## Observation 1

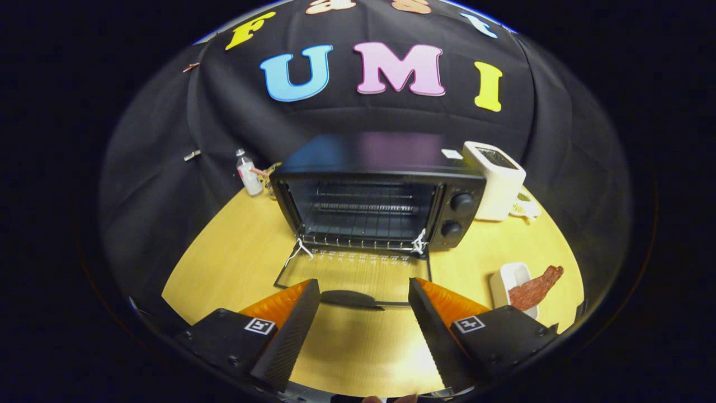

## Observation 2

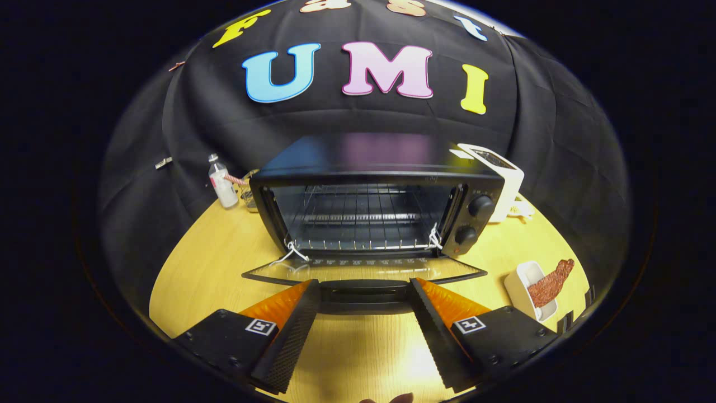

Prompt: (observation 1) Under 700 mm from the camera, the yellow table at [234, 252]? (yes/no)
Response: Yes.

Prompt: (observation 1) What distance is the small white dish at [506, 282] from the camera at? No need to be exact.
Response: 213 mm.

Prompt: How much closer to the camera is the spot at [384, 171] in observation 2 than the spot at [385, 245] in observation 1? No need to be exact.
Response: 134 mm.

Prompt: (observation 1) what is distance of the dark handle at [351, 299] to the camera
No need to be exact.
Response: 263 mm.

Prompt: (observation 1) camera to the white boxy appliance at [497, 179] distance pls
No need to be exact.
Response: 317 mm.

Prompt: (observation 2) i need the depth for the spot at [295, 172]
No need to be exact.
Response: 187 mm.

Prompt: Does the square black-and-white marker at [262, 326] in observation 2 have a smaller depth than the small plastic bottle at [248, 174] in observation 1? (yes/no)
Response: Yes.

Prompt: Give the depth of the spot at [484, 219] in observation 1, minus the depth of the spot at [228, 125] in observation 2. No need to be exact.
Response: -140 mm.

